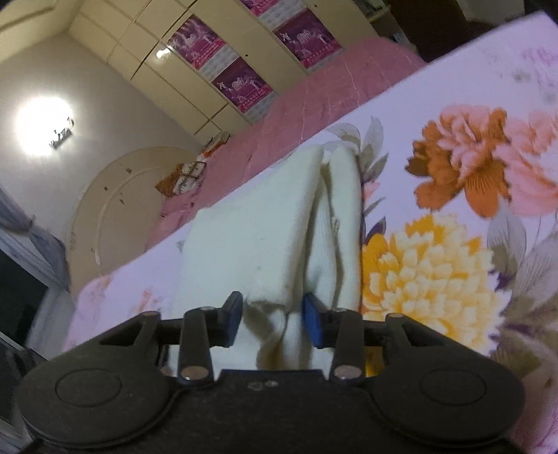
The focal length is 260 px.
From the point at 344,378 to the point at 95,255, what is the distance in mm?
1743

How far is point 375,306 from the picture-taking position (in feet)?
0.501

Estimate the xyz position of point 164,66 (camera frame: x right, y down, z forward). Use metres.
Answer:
(-1.046, -1.644, 1.927)

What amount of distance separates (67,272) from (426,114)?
1718 mm

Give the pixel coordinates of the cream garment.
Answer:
(265,238)

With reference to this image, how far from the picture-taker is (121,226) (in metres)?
1.584

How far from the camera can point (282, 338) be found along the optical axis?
0.135 meters

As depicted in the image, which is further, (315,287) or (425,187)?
(425,187)

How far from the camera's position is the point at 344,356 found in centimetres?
6.5

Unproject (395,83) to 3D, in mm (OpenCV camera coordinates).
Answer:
(466, -597, 788)

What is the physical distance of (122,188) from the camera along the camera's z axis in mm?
1677

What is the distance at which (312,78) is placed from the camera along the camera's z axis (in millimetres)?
1470

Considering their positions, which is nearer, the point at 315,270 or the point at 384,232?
the point at 315,270

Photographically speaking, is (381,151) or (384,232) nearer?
(384,232)

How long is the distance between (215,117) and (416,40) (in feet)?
7.242

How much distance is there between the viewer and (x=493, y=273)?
104mm

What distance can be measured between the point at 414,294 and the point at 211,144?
259.2 cm

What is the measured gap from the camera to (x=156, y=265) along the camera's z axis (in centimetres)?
50.0
